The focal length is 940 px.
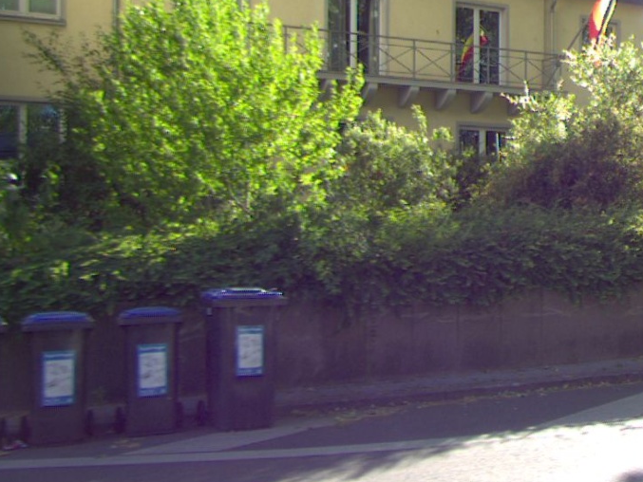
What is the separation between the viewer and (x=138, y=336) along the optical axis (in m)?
7.61

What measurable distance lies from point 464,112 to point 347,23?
3.78 m

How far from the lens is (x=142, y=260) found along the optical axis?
347 inches

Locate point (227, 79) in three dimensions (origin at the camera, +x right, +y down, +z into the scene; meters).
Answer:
(-0.84, -1.47, 9.17)

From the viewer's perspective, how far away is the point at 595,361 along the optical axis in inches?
381

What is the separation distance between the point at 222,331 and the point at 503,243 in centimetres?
359

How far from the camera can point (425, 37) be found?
81.1ft

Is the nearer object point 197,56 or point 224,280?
point 224,280

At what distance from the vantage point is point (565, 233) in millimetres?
10214

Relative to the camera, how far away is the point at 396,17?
962 inches

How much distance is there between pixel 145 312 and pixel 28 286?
4.32 ft

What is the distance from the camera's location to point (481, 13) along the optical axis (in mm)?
25894

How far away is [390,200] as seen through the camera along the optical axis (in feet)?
35.8

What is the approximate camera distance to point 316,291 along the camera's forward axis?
29.2ft

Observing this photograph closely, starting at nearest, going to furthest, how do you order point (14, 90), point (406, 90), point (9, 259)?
point (9, 259)
point (14, 90)
point (406, 90)

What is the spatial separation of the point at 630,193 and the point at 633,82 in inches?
193

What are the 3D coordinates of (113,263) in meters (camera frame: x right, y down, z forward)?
(-1.73, 0.18, 8.72)

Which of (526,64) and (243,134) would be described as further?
(526,64)

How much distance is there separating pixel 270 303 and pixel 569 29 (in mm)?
20845

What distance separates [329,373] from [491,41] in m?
18.5

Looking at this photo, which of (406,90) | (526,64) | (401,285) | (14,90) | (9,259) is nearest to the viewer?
(9,259)

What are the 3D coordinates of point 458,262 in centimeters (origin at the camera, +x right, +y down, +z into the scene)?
(138, 21, 945)

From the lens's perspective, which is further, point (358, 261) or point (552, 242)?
point (552, 242)
